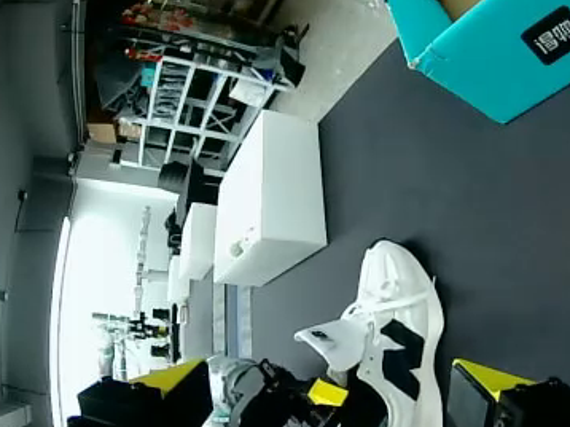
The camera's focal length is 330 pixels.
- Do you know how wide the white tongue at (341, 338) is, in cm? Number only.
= 5.9
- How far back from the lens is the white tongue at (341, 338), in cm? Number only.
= 35.5
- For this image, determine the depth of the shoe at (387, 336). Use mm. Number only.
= 379
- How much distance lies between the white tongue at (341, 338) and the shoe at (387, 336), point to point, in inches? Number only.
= 2.4
